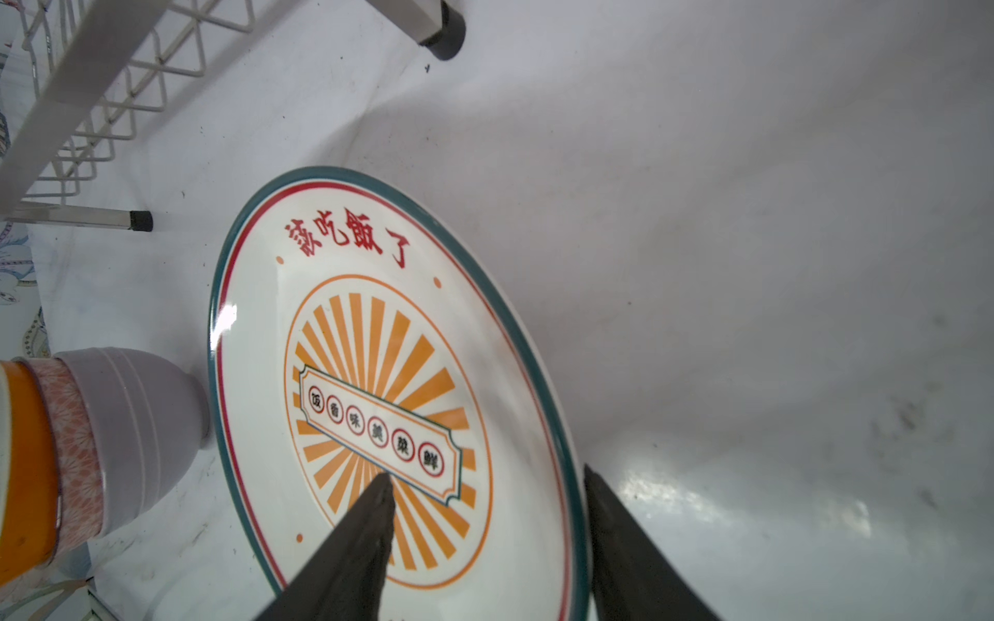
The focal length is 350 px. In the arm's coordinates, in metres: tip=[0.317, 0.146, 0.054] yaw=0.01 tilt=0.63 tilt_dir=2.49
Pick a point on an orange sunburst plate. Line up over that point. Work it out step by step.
Orange sunburst plate: pixel (376, 376)
Spot straight below the gripper: (511, 455)
Offset right in the image ≈ -0.065 m
Offset up in the image ≈ 0.013 m
Image right, in the arm's axes = (cos(yaw), sin(yaw)) = (cos(0.01), sin(0.01)) = (1.000, 0.010)
Image up, in the arm's axes = (-sin(yaw), cos(yaw)) = (-0.010, 1.000)
Move = offset right × image right + offset up × image up = -0.065 × (1.000, 0.010) + 0.013 × (-0.010, 1.000) = (-0.065, 0.012) m
Target = tip + move = (0.317, 0.146) + (-0.065, 0.012) = (0.252, 0.158) m
Distance to move = √((-0.065)² + 0.012²) = 0.066 m
Already lined up (within 0.02 m)? 0.066 ≥ 0.02, so no
